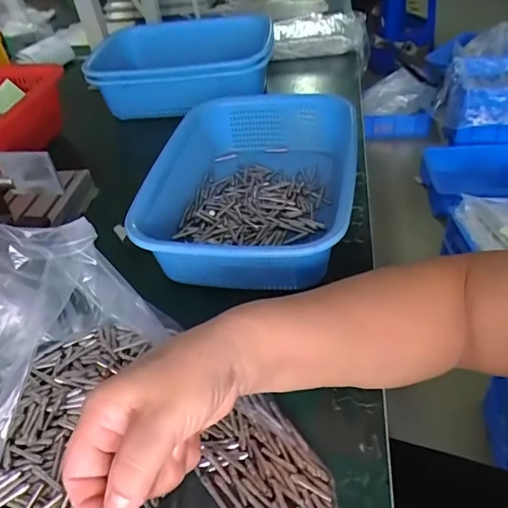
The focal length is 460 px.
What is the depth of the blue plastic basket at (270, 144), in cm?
50.6
